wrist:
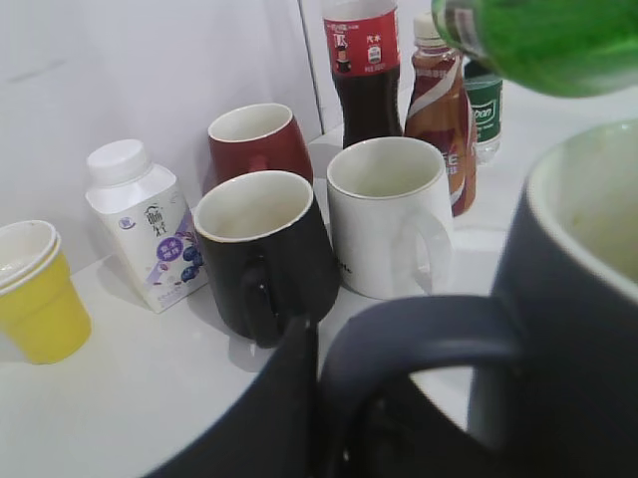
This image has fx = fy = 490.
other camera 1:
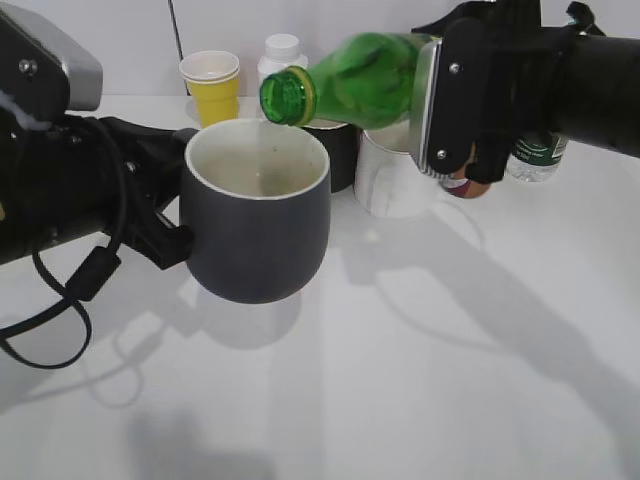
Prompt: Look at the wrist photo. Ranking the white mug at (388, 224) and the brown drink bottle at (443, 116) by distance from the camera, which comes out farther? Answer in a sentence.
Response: In terms of distance to the camera, between the white mug at (388, 224) and the brown drink bottle at (443, 116) the larger belongs to the brown drink bottle.

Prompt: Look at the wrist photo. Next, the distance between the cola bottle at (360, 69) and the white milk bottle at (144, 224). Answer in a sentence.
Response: Between the cola bottle at (360, 69) and the white milk bottle at (144, 224), the distance is 8.7 inches.

